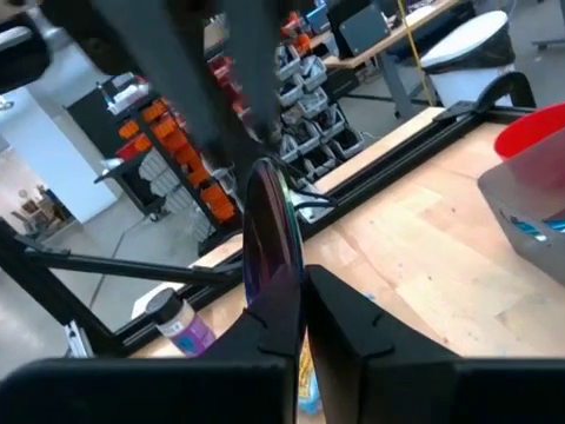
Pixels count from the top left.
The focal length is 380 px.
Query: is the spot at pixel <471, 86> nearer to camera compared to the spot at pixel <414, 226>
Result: no
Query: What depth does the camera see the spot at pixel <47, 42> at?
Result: 0.136m
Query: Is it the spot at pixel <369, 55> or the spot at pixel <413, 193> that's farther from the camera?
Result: the spot at pixel <369, 55>
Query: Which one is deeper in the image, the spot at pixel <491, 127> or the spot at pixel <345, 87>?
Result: the spot at pixel <345, 87>
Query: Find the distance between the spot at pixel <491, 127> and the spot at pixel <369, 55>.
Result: 1.624m
